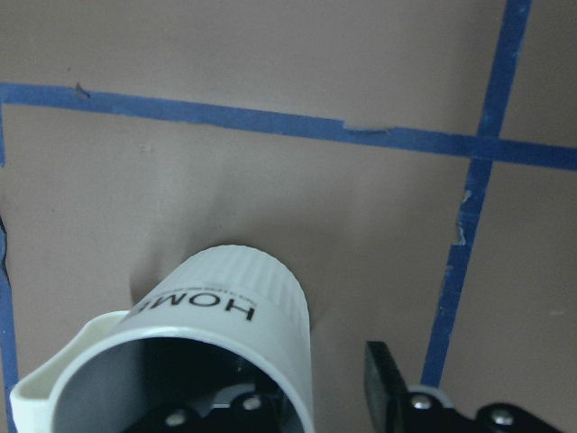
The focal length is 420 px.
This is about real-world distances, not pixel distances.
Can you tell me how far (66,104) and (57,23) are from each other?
37mm

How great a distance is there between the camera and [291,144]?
0.197 meters

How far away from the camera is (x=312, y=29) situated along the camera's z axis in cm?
18.3

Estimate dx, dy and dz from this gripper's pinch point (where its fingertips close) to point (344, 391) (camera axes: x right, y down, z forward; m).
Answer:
(0.017, 0.036, 0.067)

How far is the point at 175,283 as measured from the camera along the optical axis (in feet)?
0.560

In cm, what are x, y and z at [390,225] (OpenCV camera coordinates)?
(4.8, 0.4, 20.1)

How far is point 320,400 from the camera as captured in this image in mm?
230

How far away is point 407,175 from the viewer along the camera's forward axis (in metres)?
0.194

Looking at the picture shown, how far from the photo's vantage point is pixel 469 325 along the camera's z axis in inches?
8.23

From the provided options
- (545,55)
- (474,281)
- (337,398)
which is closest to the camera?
(545,55)

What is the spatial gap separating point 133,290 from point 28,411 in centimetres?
8.4

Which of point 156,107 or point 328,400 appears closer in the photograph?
point 156,107

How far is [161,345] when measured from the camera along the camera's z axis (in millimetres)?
207

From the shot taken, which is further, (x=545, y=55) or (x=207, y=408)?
(x=207, y=408)

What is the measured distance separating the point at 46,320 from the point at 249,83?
6.92 inches

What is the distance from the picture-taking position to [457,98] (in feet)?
0.602

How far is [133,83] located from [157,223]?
69 millimetres

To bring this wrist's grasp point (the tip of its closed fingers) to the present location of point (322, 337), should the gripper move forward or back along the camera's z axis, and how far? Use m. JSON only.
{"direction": "forward", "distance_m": 0.060}

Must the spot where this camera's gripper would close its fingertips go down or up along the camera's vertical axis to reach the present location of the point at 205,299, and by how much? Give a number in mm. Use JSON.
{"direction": "up", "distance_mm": 28}

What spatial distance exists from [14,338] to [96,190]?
108 mm

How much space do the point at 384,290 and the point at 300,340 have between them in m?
0.058

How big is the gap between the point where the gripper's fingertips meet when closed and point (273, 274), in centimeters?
5.0

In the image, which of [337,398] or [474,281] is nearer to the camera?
[474,281]

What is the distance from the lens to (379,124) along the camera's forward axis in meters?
0.190

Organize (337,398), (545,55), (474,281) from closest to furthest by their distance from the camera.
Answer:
1. (545,55)
2. (474,281)
3. (337,398)

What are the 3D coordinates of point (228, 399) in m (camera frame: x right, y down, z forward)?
(-0.033, 0.095, 0.219)

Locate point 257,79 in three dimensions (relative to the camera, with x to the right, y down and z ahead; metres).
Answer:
(-0.015, -0.063, 0.191)
